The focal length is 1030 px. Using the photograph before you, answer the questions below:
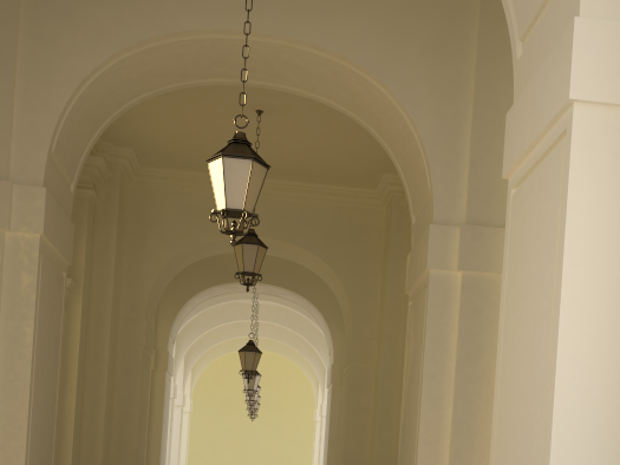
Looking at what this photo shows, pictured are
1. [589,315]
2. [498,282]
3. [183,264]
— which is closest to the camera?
[589,315]

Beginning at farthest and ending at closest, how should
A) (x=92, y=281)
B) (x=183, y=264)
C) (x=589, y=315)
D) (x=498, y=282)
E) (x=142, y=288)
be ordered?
(x=183, y=264), (x=142, y=288), (x=92, y=281), (x=498, y=282), (x=589, y=315)

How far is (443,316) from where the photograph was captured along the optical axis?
987cm

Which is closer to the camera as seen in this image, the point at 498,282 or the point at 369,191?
the point at 498,282

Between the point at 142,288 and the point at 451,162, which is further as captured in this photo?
the point at 142,288

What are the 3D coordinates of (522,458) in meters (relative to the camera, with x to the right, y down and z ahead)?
(1.20, 1.25, 5.71)

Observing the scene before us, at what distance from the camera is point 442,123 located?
10.3m

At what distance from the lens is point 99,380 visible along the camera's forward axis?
16964 millimetres

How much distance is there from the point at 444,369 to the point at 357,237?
9.06 meters

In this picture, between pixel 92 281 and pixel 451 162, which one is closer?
pixel 451 162

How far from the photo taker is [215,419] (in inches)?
1736

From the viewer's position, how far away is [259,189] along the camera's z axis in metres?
8.42

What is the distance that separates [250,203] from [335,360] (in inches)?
579

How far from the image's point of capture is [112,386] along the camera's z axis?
695 inches

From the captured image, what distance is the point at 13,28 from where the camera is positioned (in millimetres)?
10136

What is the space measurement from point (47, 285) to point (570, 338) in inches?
246

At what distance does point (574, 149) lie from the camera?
552cm

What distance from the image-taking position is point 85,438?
1674cm

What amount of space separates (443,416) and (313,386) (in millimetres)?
29850

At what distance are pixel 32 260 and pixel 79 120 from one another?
5.31 ft

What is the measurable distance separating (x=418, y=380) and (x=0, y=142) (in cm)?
438

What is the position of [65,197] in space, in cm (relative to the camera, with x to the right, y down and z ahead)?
(-245, -31, 1096)

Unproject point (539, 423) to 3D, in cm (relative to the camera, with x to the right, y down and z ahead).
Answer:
(123, 100, 546)
